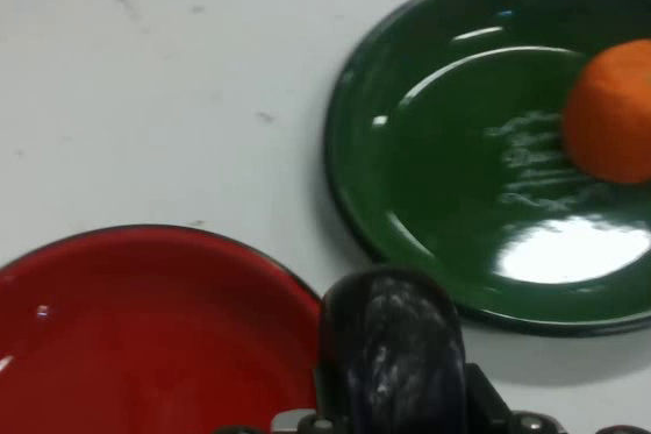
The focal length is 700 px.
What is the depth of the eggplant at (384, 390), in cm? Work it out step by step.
True size ≈ 3.3 cm
Edges: (318, 395), (466, 386)
Size in the image = √((466 - 318)² + (395 - 386)²) = 148 px
Depth = focal length × true size / size in the image = 700 × 3.3 / 148 = 15.6 cm
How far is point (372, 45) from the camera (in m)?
0.392
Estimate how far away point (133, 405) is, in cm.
34.6
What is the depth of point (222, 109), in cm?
42.9
